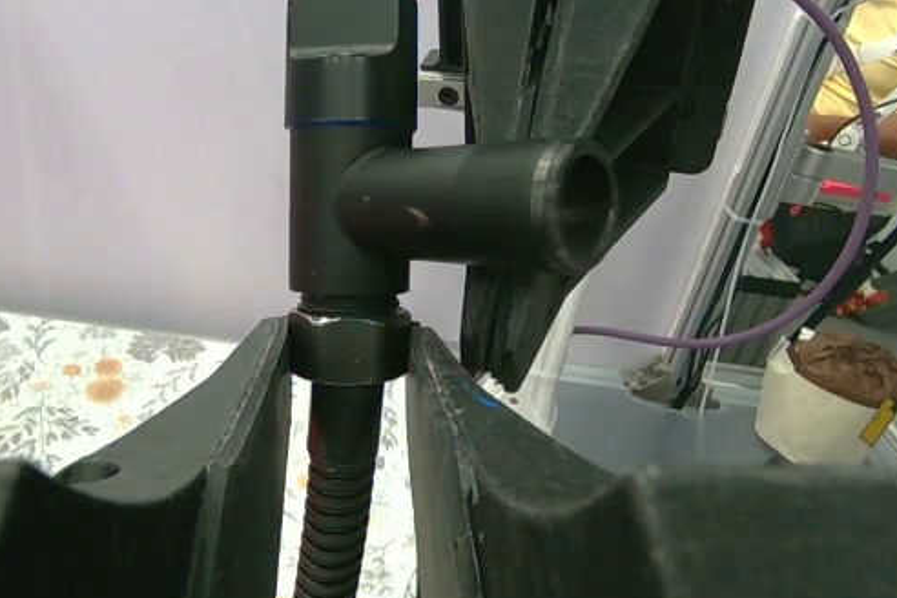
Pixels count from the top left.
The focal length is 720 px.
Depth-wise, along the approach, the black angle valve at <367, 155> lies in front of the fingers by 0.015 metres.
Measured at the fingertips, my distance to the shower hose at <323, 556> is 0.044 metres.
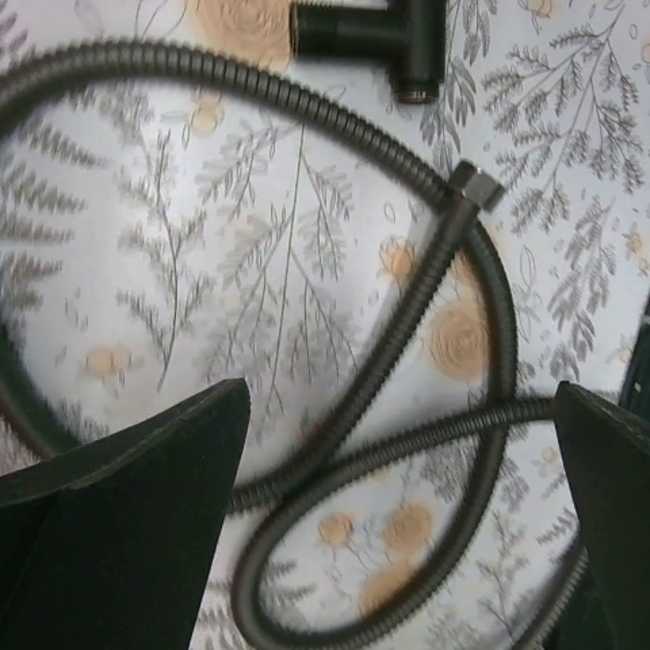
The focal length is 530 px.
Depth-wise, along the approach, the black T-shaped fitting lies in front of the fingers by 0.137 metres.
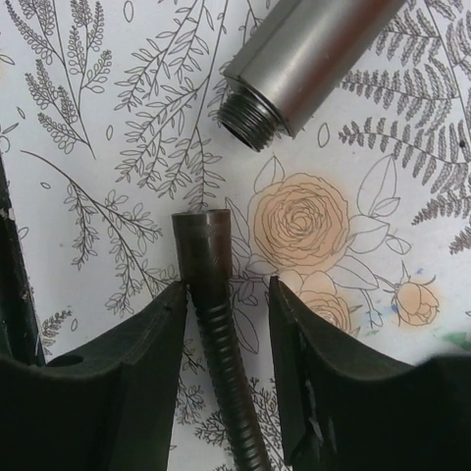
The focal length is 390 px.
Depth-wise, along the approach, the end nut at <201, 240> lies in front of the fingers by 0.008 metres.
